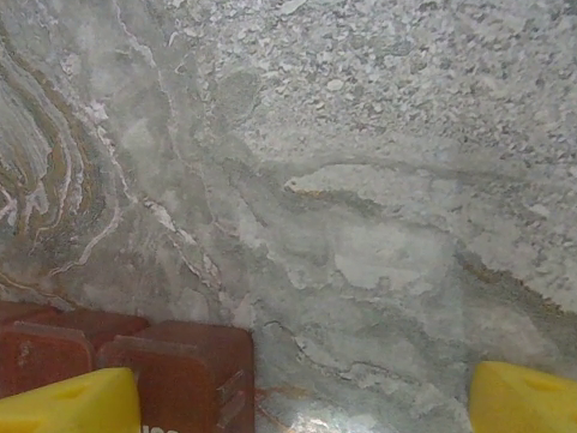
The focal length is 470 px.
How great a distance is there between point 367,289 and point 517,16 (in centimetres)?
6.2

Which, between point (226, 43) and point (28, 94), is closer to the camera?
point (226, 43)

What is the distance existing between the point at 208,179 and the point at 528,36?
7.4 centimetres

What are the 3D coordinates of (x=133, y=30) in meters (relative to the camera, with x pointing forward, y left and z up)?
(0.118, 0.039, 0.047)

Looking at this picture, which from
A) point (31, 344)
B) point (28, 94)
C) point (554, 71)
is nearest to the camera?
point (554, 71)

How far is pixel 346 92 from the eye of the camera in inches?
3.94

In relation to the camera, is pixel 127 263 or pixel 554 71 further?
pixel 127 263

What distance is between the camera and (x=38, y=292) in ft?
0.442

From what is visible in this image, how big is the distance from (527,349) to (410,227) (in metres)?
0.033

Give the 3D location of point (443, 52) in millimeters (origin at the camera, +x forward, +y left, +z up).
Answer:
(93, -31, 33)

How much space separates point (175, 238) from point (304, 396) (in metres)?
0.049

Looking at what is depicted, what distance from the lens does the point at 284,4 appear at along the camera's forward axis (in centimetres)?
10.3

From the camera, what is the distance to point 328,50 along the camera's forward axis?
0.101 metres

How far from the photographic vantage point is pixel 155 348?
3.76 inches

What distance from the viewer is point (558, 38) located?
3.36 inches

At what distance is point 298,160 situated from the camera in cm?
10.5

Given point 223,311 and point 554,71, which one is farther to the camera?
point 223,311

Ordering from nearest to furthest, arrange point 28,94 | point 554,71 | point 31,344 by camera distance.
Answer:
point 554,71 → point 31,344 → point 28,94

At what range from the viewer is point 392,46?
0.315 feet

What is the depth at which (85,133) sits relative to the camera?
0.411ft

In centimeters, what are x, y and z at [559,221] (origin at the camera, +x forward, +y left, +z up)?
(8.7, -5.2, -0.1)

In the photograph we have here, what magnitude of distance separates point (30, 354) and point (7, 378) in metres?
0.010
